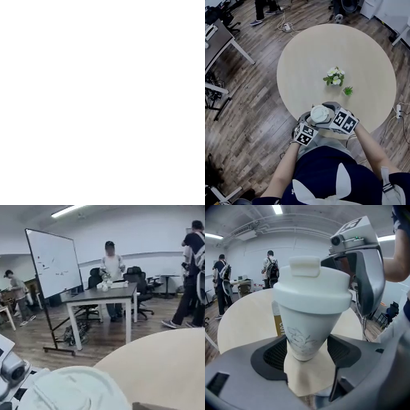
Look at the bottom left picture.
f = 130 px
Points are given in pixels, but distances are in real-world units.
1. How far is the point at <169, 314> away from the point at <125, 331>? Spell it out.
four feet
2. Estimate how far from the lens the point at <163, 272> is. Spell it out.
thirteen feet
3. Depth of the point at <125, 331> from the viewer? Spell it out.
seven feet
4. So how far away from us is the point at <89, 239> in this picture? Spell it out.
thirteen feet
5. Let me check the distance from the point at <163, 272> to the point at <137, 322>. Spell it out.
seven feet
